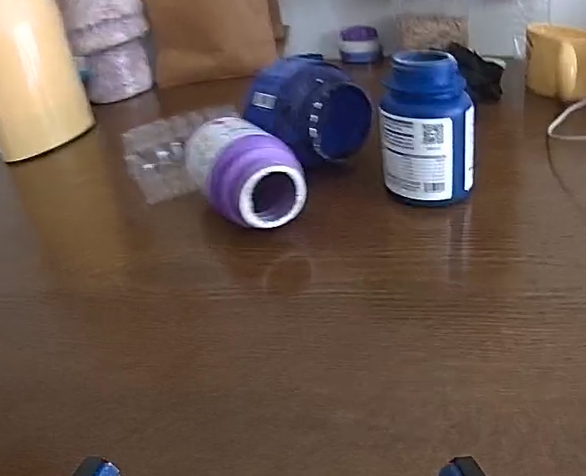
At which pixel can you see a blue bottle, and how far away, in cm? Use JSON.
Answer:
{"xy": [427, 140], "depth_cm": 31.1}

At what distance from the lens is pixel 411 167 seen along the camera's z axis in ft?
1.071

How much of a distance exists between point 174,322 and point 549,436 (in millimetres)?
199

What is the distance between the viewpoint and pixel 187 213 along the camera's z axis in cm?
38.3

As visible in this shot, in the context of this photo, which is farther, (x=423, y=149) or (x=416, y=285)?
(x=423, y=149)

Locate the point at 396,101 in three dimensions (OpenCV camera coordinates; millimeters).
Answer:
(66, -89, 317)

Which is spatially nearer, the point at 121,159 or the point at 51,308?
the point at 51,308

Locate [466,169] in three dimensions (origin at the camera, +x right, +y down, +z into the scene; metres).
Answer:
(0.116, -0.049, 0.330)

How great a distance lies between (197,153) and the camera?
0.348m

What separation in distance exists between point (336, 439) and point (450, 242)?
0.509 feet

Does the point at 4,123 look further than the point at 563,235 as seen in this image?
Yes

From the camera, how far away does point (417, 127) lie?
1.012 feet

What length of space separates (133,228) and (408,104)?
0.219 metres

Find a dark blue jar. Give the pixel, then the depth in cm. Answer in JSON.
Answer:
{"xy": [309, 111], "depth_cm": 35.7}

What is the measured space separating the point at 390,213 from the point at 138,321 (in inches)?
6.96

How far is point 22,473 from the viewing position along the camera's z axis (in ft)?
0.650

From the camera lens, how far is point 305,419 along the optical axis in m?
0.207

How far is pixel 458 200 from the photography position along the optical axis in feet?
1.107

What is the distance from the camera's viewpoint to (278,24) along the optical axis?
2.361ft
